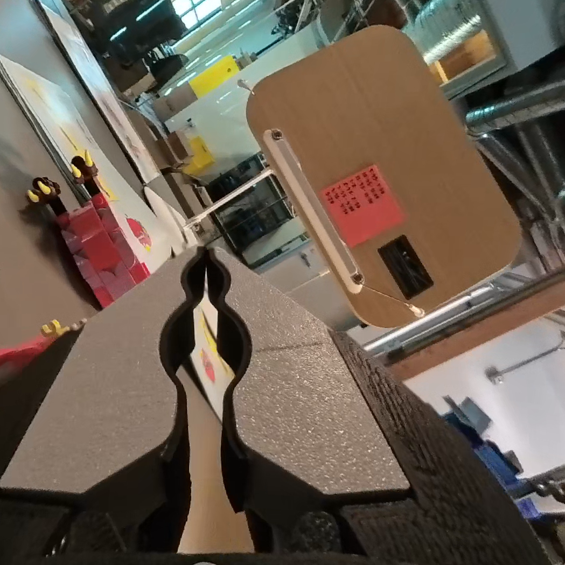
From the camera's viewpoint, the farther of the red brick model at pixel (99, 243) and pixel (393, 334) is pixel (393, 334).
